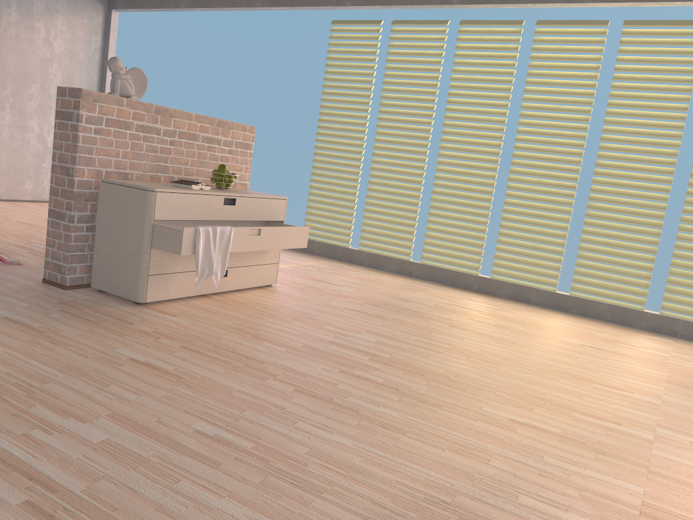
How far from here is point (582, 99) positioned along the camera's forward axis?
4.60 meters

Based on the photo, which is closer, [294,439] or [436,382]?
[294,439]

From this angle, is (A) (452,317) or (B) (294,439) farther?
(A) (452,317)

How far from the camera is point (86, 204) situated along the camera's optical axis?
3.22 meters

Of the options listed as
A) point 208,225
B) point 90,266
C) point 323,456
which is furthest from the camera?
point 208,225

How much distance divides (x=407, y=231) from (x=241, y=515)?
4.14 m

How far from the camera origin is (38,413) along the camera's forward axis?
5.81 feet

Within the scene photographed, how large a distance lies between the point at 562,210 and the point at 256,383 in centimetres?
329

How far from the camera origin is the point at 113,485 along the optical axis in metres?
1.46

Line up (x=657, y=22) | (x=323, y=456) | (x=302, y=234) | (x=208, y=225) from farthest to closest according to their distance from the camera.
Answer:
1. (x=657, y=22)
2. (x=302, y=234)
3. (x=208, y=225)
4. (x=323, y=456)

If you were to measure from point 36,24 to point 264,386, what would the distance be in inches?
236

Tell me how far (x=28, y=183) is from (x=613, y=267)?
607 centimetres

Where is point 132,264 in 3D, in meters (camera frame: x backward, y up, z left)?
(-3.09, -0.02, 1.10)

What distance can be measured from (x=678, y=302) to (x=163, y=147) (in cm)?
370

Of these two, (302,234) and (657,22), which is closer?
(302,234)

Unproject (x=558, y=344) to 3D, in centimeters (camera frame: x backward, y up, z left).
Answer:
(-358, -51, -126)

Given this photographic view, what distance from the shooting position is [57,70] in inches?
266

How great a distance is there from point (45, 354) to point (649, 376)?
2.88 m

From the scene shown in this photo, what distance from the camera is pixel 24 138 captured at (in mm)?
6582

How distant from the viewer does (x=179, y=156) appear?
371 cm

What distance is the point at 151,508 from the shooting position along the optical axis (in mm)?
1387

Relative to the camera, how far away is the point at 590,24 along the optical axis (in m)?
4.52

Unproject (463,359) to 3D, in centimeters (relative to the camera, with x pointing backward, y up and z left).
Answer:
(-297, -49, -58)
